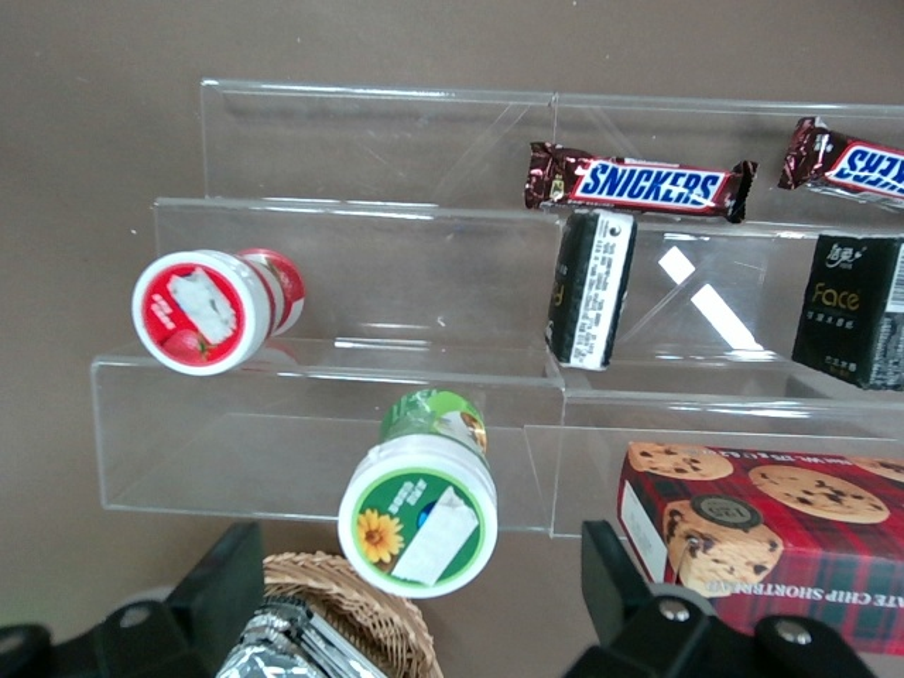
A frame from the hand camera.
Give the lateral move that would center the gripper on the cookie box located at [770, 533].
11.9 centimetres to the right
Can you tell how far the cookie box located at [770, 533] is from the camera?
18.9 centimetres
